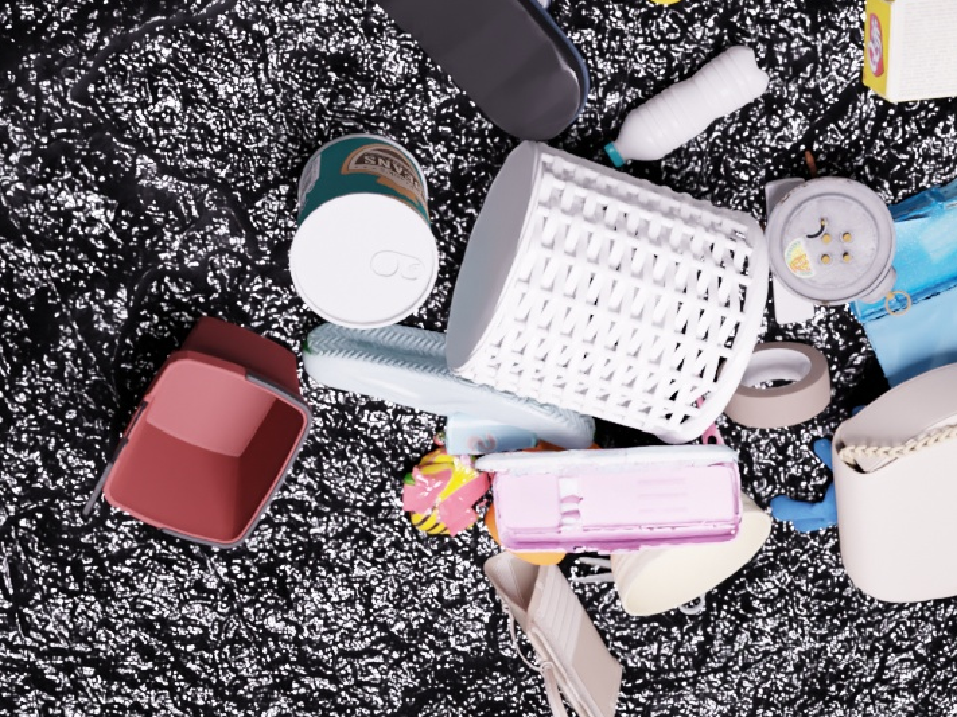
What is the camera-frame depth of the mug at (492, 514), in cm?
108.0
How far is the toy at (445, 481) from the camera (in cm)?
107.2
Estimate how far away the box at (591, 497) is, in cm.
96.6
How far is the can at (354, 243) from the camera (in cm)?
90.8
